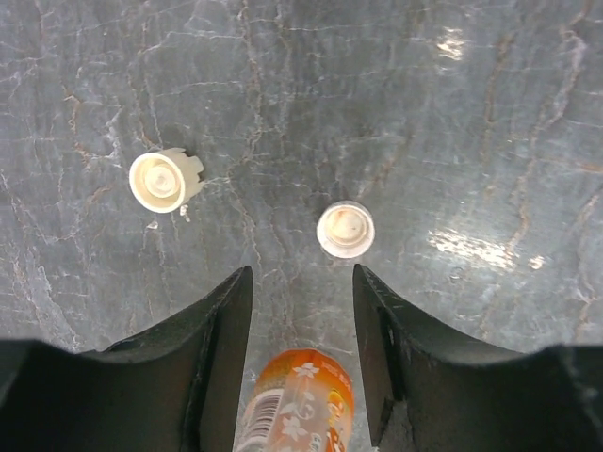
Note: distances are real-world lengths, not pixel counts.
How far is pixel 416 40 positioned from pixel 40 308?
318 millimetres

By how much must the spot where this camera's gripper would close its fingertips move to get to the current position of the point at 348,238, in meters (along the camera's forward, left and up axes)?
(0.056, -0.024, 0.012)

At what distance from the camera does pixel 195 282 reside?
24.4 centimetres

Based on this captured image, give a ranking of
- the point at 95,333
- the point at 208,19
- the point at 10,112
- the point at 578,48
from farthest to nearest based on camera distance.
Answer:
the point at 95,333 → the point at 10,112 → the point at 208,19 → the point at 578,48

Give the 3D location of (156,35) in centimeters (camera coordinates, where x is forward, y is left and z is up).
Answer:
(19.3, 7.9, 10.2)

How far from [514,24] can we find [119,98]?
8.11 inches

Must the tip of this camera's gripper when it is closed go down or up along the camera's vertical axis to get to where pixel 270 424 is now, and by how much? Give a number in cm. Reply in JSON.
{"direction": "down", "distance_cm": 8.4}

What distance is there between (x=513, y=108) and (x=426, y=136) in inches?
1.62

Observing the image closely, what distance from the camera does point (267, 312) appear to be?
241 mm

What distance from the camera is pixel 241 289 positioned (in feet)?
0.403

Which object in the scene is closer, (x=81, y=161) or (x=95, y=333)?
(x=81, y=161)

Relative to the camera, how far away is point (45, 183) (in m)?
0.240

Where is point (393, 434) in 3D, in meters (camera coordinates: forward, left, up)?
(0.084, -0.020, -0.048)

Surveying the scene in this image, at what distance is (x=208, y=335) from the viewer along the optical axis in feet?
0.274

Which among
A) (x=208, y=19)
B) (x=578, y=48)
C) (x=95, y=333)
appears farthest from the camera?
(x=95, y=333)

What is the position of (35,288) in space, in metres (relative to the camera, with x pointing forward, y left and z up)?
(0.276, 0.205, -0.046)

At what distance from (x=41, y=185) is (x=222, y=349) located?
0.221 m

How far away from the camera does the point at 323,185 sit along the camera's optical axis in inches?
8.03

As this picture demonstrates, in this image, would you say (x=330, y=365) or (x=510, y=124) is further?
(x=330, y=365)

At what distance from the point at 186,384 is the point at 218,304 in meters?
0.036

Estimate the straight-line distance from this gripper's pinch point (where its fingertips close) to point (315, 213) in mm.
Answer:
67

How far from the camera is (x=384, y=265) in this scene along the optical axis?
0.214 m

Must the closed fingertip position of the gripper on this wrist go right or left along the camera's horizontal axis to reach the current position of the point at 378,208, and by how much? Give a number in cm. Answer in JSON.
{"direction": "right", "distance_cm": 4.1}

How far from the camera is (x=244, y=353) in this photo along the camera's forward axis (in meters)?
0.130

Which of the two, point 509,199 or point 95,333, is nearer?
point 509,199

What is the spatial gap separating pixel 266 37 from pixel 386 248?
0.128 metres

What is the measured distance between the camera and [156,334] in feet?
0.269
